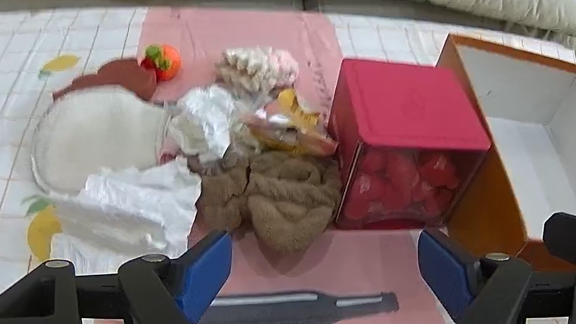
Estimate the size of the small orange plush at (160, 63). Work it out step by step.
Actual span ≈ 4.5 cm
Edge pixels: (160, 45), (160, 82)
Span in pixels = 82 - 45 = 37 px
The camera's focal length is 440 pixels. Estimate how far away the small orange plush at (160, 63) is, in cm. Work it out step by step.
Depth = focal length × actual span / span in pixels = 440 × 4.5 / 37 = 53.5 cm
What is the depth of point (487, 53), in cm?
51.3
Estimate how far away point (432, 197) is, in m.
0.40
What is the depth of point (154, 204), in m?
0.34
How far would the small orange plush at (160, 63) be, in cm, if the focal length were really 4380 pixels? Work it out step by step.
Depth = focal length × actual span / span in pixels = 4380 × 4.5 / 37 = 532.7 cm
